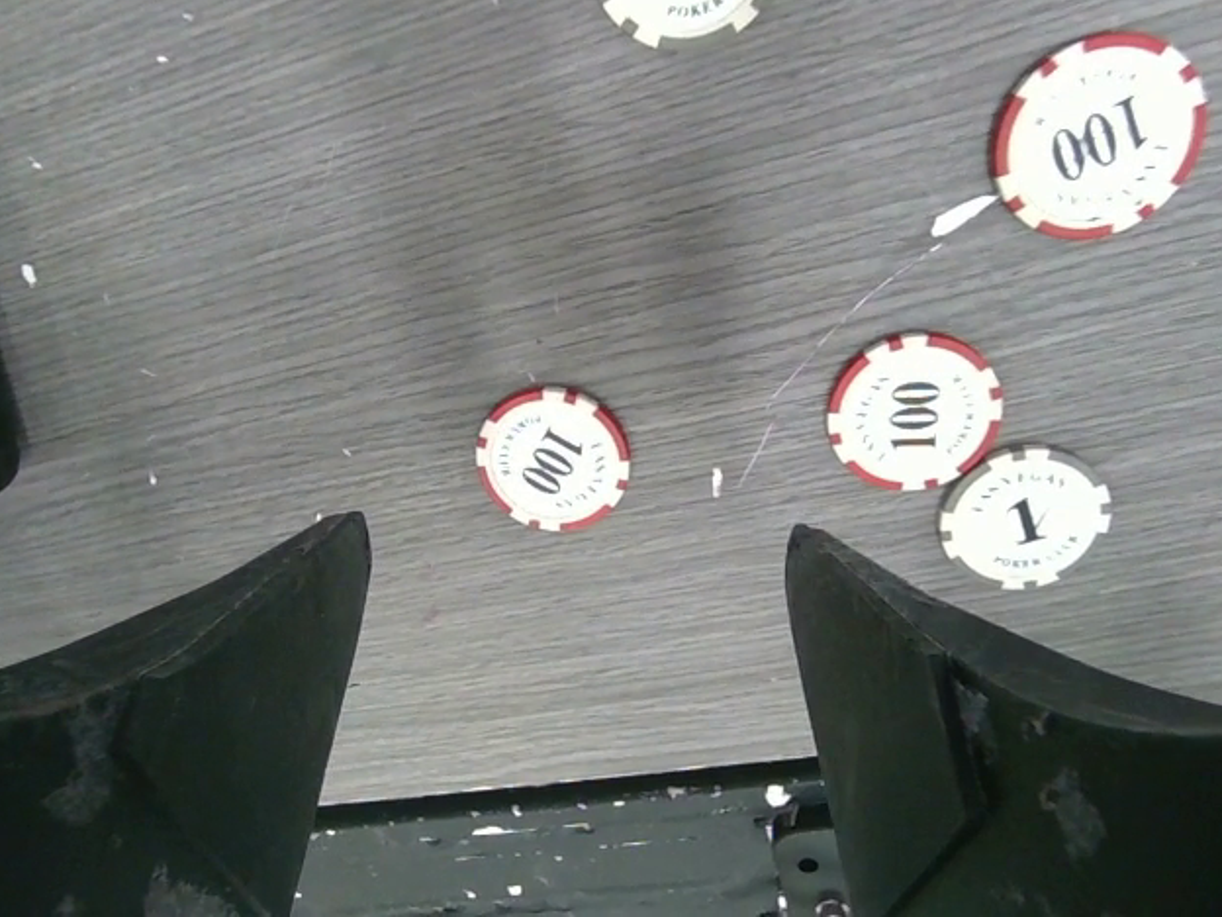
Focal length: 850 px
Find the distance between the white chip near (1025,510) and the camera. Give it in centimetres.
20.8 centimetres.
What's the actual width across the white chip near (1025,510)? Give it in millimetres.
37 millimetres.
